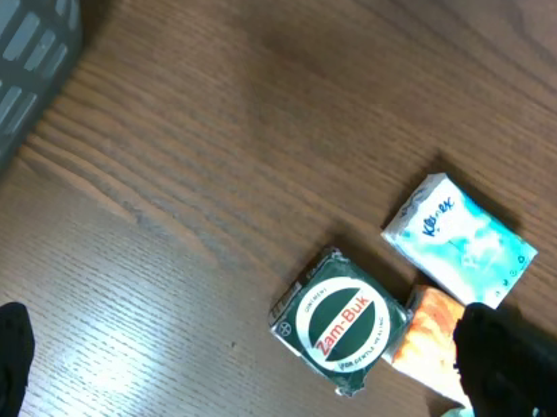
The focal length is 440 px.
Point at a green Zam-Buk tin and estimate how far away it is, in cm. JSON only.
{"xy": [337, 317], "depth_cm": 26.1}
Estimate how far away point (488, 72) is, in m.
0.292
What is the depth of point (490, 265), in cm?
25.8
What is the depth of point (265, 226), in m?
0.287
